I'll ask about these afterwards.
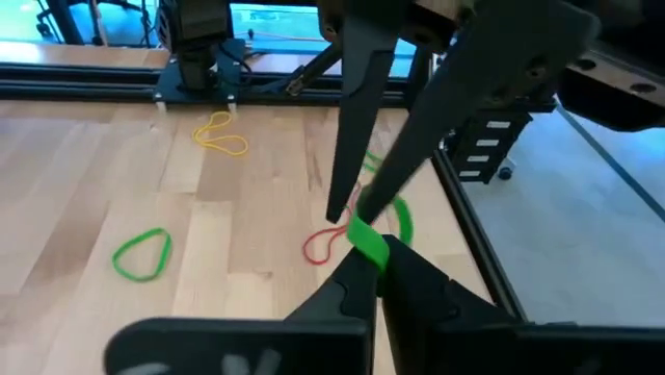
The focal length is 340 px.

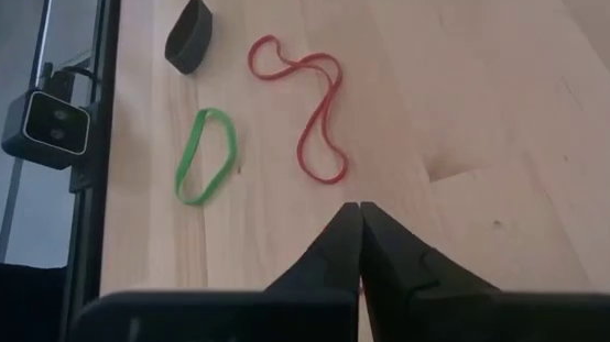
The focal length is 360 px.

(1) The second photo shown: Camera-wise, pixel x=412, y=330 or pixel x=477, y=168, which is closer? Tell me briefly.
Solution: pixel x=412, y=330
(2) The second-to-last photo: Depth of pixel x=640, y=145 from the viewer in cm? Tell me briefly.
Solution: 201.4 cm, roughly.
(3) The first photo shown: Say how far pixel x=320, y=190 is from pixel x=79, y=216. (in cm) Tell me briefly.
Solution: Just about 27.9 cm.
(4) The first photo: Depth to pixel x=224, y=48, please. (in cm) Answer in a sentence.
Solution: The depth is 57.0 cm.
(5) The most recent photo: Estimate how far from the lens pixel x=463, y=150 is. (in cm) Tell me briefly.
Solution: About 17.9 cm.
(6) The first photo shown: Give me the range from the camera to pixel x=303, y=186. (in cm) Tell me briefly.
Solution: Around 44.5 cm.
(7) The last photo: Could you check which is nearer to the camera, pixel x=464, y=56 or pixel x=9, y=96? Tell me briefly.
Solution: Pixel x=464, y=56, by the look of it.
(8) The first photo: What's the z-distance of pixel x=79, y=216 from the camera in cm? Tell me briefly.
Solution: Roughly 37.6 cm.
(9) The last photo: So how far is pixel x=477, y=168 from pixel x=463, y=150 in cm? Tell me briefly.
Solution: ~1.2 cm
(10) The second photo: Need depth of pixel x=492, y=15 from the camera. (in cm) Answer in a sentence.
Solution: I'd estimate 19.6 cm.
